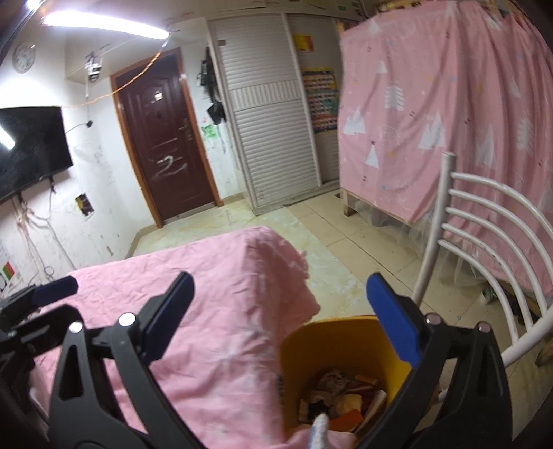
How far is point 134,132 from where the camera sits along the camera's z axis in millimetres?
1885

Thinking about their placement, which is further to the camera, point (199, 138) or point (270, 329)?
point (199, 138)

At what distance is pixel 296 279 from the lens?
1.201 feet

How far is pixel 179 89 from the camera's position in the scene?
74.42 inches

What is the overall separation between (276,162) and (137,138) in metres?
1.660

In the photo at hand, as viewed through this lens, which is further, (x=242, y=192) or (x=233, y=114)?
(x=242, y=192)

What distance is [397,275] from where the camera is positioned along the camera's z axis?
108.6 centimetres

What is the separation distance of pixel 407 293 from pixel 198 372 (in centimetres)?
114.8

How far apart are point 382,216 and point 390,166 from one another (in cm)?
44.8

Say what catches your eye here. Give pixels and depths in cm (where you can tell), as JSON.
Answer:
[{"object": "white shuttered cabinet", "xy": [270, 138], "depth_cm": 185.2}, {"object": "white metal chair", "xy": [484, 249]}, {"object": "brown door", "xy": [166, 145], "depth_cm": 210.1}, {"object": "TV", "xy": [31, 149]}, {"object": "pink-sheeted table", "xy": [214, 311], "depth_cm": 22.1}, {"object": "yellow trash bin", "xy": [311, 349], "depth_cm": 33.0}]

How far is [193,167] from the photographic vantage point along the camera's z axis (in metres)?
2.309

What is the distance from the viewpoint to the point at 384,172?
46.50 inches

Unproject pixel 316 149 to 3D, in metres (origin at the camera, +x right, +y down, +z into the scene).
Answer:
(0.375, -0.697, 2.085)

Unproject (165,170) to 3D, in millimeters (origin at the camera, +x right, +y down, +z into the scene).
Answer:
(-1350, -562, 2205)

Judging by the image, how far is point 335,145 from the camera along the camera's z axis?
2.136 meters

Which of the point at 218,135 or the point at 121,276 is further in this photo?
the point at 218,135

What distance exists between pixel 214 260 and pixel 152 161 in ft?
7.847

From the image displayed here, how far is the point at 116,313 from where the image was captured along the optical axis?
23.3 centimetres
